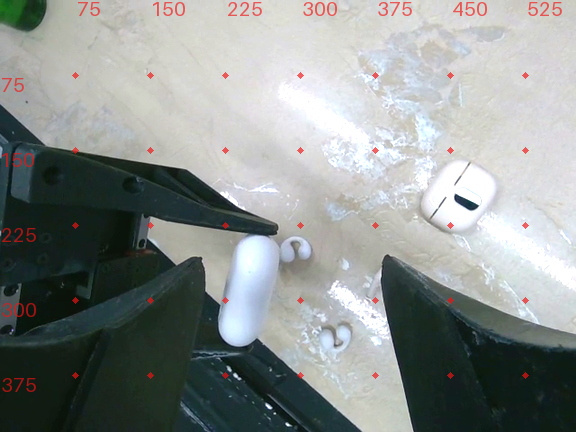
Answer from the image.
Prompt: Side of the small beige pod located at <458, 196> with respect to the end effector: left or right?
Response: right

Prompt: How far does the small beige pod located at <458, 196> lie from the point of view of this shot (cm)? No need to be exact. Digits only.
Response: 26

